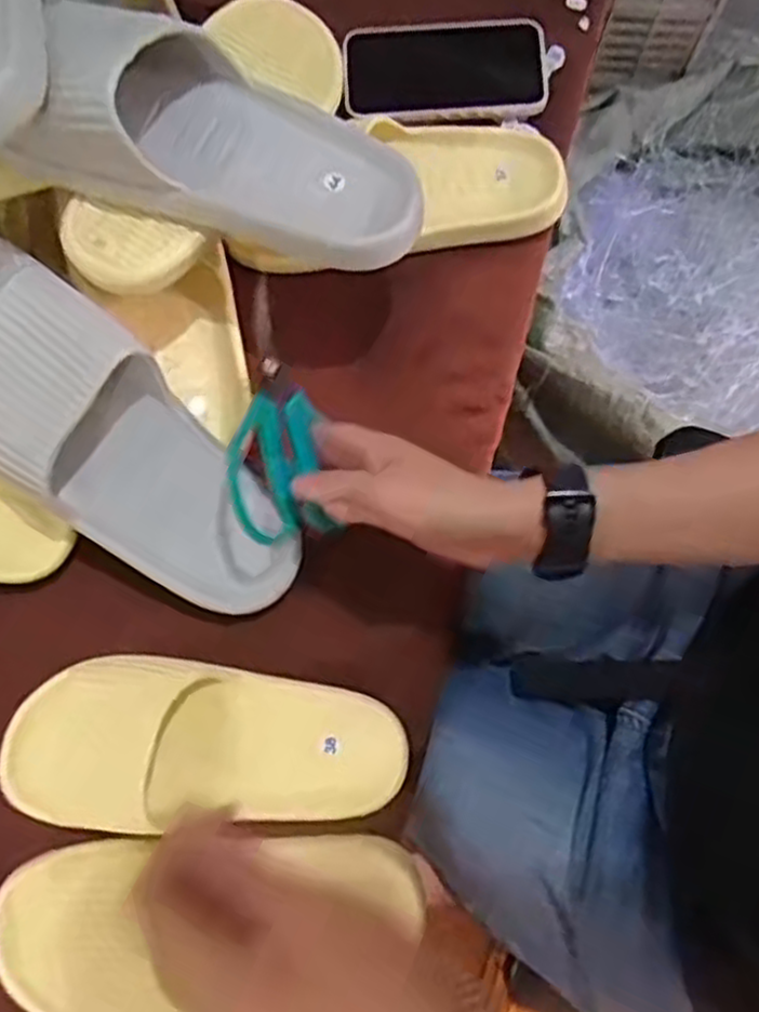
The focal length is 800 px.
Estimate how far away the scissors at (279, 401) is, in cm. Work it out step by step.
Edge pixels: (258, 277), (302, 532)
True span across the line of sight: about 15.3 cm
Apparent span = sqrt((302 - 258)^2 + (532 - 277)^2) = 259 px
Distance = focal length * true span / apparent span = 800 * 15.3 / 259 = 47.3 cm
